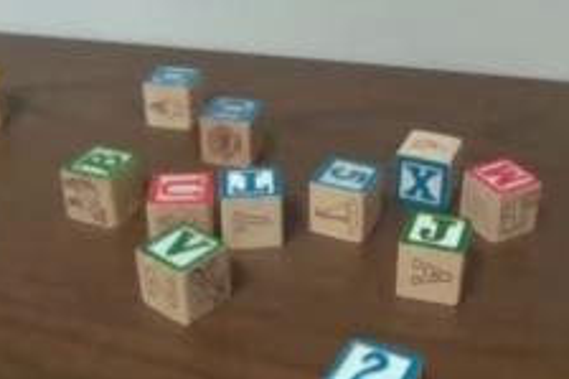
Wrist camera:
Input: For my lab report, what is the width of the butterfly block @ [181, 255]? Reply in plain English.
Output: Somewhere near 4.3 centimetres.
